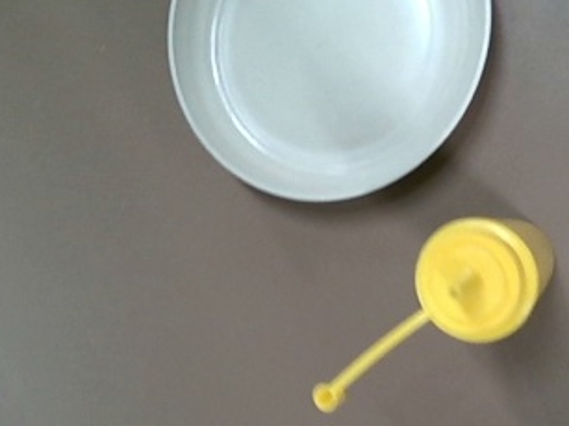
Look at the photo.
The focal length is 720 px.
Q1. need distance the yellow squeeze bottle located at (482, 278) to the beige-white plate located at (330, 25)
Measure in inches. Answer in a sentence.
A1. Between the yellow squeeze bottle located at (482, 278) and the beige-white plate located at (330, 25), the distance is 9 in.

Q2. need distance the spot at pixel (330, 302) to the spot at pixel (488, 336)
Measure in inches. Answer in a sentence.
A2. Between the spot at pixel (330, 302) and the spot at pixel (488, 336), the distance is 8 in.

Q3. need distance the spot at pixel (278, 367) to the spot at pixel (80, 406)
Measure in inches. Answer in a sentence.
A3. Between the spot at pixel (278, 367) and the spot at pixel (80, 406), the distance is 6 in.

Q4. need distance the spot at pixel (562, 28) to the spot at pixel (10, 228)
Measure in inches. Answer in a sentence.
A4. Between the spot at pixel (562, 28) and the spot at pixel (10, 228), the distance is 16 in.

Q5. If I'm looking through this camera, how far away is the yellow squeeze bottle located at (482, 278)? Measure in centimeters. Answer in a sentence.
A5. The camera is separated from the yellow squeeze bottle located at (482, 278) by 25 cm.

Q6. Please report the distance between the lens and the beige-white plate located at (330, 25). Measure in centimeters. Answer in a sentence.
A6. The beige-white plate located at (330, 25) lies at roughly 44 cm from the camera.

